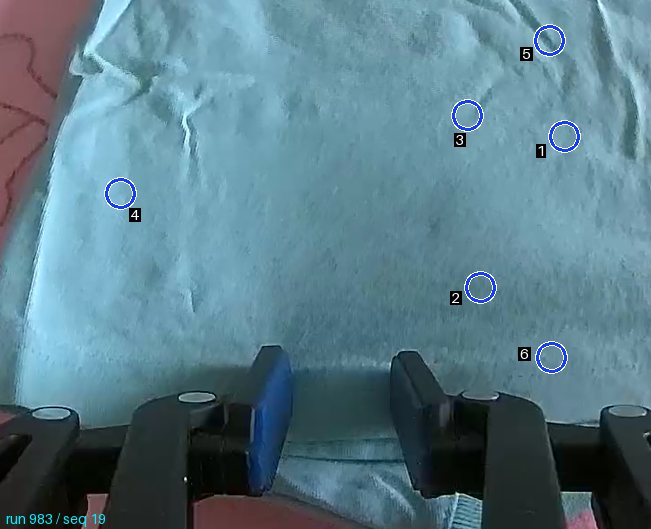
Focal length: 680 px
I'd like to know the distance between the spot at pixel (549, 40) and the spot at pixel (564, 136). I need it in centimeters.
4.1 cm.
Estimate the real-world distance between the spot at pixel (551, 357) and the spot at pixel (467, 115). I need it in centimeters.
7.6 cm.
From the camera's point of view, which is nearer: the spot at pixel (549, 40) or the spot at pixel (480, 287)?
The spot at pixel (480, 287).
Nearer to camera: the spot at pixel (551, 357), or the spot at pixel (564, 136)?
The spot at pixel (551, 357).
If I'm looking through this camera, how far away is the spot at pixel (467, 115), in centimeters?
19.6 cm.
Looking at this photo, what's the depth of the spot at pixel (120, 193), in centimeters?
17.2 cm.
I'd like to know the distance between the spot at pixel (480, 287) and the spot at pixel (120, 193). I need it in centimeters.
9.7 cm.
